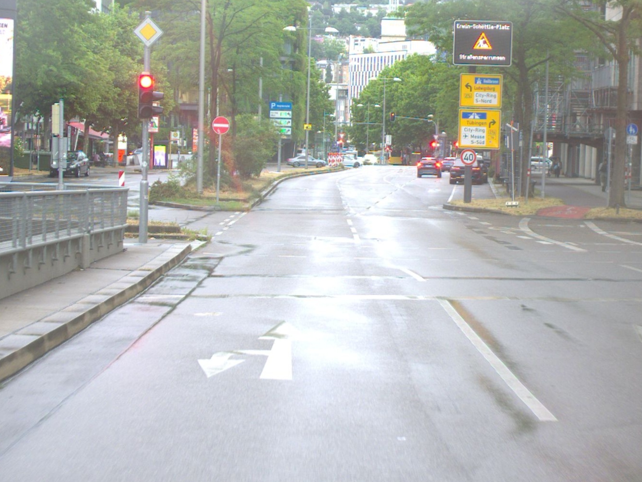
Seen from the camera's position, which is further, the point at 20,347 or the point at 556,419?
the point at 20,347

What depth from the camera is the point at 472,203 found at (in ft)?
189

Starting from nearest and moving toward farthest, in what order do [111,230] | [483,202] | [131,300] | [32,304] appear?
[32,304] < [131,300] < [111,230] < [483,202]

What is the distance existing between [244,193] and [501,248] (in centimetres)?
2731

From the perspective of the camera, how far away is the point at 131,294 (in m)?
19.9

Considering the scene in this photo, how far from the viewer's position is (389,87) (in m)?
59.4

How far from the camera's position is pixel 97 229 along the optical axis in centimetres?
2342

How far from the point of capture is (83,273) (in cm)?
2232

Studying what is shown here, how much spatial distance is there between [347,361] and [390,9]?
46288 mm

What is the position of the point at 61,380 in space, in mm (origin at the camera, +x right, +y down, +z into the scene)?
(-1943, 1041, 12447)

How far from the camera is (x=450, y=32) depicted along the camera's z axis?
205ft

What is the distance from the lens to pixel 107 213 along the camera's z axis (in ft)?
79.8

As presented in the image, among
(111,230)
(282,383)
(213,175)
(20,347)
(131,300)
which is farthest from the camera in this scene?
(213,175)

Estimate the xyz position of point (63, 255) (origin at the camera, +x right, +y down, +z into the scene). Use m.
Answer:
(-3.26, 0.19, 20.99)

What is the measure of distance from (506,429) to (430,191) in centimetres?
4957

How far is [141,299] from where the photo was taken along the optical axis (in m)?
20.3

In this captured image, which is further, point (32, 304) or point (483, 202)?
point (483, 202)

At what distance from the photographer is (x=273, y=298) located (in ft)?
66.3

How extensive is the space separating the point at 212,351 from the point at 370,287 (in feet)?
25.4

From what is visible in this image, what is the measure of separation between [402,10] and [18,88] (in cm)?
3192

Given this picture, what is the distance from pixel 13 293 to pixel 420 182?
42.5 metres

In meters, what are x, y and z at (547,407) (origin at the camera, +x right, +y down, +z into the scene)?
(1.56, 1.14, 11.43)

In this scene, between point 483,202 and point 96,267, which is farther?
point 483,202
